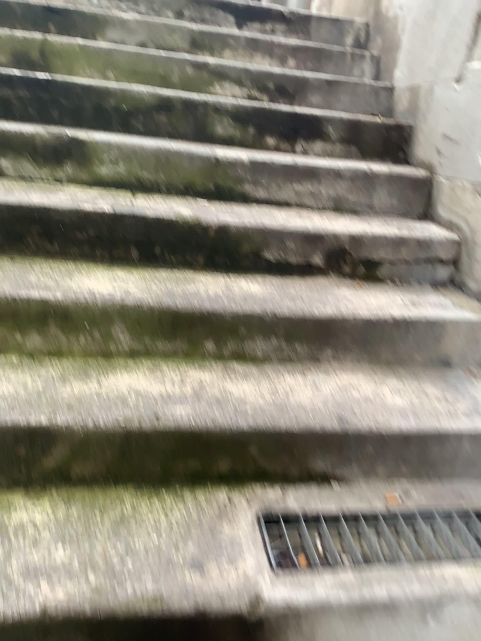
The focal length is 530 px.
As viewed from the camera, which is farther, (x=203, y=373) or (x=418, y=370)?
(x=418, y=370)

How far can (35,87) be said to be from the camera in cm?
197

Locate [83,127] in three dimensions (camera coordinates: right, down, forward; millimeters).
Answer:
(-558, -660, 1888)

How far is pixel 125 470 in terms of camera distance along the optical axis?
3.63 feet

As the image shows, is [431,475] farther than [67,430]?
Yes

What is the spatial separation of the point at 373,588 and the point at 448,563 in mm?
183

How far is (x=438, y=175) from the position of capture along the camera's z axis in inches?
74.0

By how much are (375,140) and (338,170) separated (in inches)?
14.5

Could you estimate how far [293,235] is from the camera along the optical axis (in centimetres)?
165

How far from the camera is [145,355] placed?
134cm

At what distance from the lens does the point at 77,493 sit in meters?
1.08

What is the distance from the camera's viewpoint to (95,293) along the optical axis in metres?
1.32

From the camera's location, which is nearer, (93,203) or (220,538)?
(220,538)

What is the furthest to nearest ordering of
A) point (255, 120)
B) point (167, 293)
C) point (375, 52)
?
point (375, 52) > point (255, 120) > point (167, 293)

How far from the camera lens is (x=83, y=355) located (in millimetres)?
1312

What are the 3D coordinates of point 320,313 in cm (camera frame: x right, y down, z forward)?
(22, 0, 142)

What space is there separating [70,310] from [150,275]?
270 millimetres

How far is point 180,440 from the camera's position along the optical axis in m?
1.12

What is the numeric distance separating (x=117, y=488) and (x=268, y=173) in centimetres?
121

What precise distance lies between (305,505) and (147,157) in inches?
49.1

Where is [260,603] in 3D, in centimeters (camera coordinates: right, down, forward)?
(4, 49, 90)

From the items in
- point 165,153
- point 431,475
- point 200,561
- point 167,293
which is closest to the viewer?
point 200,561

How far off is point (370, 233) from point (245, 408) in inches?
31.6
